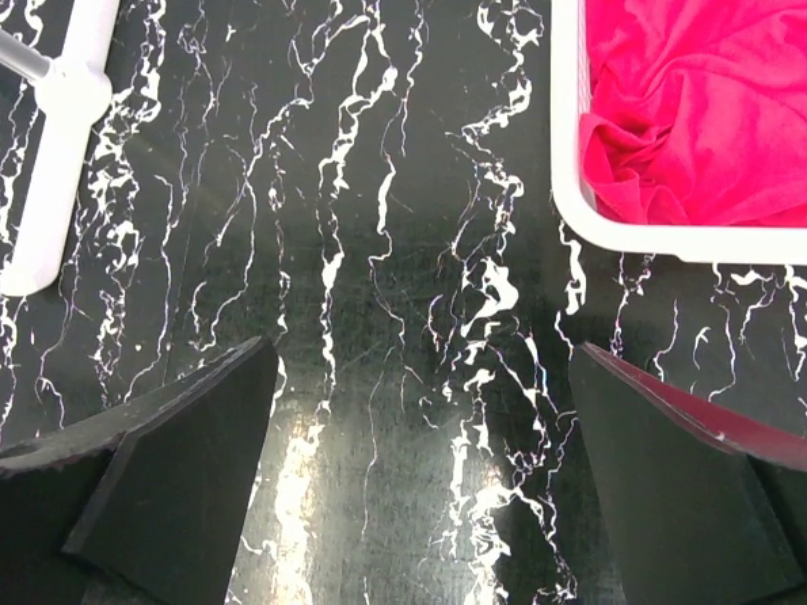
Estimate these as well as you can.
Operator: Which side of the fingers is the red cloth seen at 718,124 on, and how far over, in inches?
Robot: 6.7 in to the right
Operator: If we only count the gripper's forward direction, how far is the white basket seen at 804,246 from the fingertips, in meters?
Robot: 0.091 m
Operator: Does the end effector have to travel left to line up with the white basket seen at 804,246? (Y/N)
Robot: N
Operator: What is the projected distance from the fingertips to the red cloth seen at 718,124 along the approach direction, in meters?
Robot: 0.180 m
